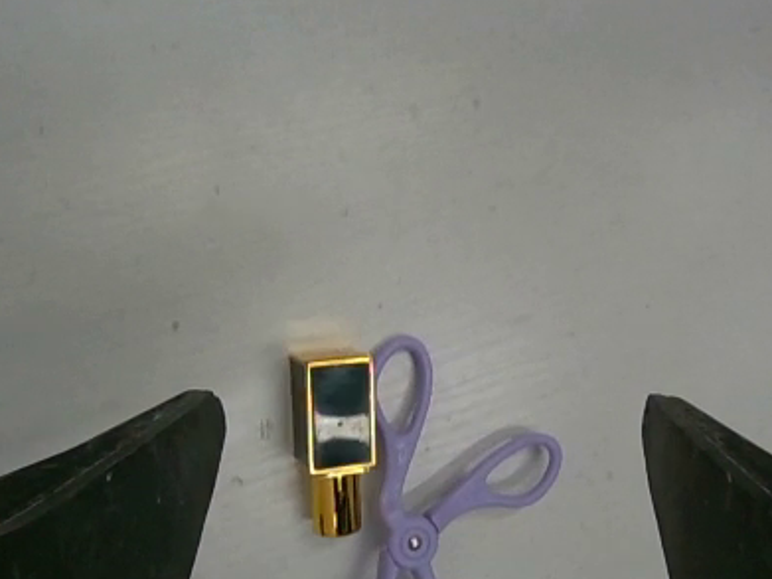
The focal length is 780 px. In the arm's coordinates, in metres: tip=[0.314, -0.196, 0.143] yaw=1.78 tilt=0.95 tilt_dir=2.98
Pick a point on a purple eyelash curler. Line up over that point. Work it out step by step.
Purple eyelash curler: pixel (407, 552)
Where the gripper would land: (283, 367)
Offset right in the picture ~ 0.040 m
Offset up in the picture ~ -0.065 m
Picture right, in the arm's axes = (cos(yaw), sin(yaw)) = (cos(1.78), sin(1.78)) = (-0.208, 0.978)
Picture up, in the arm's axes = (-sin(yaw), cos(yaw)) = (-0.978, -0.208)
Move = offset right * picture right + offset up * picture up = 0.040 * (-0.208, 0.978) + (-0.065) * (-0.978, -0.208) = (0.055, 0.053) m
Goal = tip + move = (0.314, -0.196) + (0.055, 0.053) = (0.369, -0.143) m
Length of the move = sqrt(0.055**2 + 0.053**2) = 0.076 m
Lined up to begin with (within 0.02 m)? 0.076 >= 0.02, so no
